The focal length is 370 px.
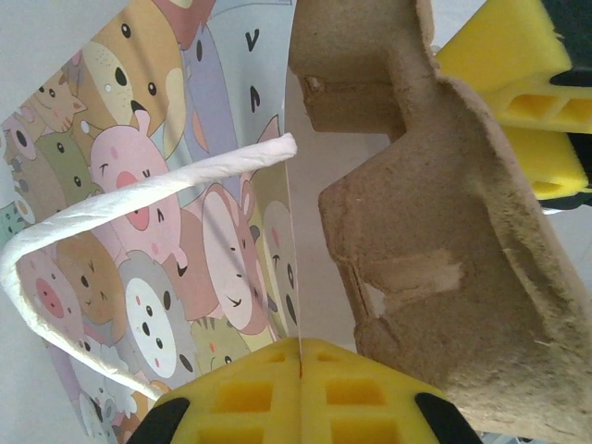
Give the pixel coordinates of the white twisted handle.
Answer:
[111, 213]

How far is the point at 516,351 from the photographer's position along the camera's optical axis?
7.3 centimetres

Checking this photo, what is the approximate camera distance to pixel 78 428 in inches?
11.98

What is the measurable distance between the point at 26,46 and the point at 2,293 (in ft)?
0.787

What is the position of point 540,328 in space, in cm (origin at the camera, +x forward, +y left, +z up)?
(7.0, -4.7, -2.1)

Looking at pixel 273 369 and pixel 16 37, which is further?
pixel 16 37

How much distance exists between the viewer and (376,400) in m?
0.068

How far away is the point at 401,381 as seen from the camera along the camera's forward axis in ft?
0.222

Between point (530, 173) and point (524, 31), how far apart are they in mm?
53

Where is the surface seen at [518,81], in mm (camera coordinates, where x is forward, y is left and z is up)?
(97, -60, 38)

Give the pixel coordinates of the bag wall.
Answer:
(185,259)

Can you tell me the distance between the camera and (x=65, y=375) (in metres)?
0.300

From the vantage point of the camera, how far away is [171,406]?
0.060 meters

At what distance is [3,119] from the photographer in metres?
0.335

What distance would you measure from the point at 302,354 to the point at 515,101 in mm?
95

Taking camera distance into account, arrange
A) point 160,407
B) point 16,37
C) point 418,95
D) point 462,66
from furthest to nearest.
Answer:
point 16,37, point 462,66, point 418,95, point 160,407

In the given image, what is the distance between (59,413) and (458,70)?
0.377 metres

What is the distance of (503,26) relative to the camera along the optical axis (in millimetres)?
101

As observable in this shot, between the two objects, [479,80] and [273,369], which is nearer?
[273,369]
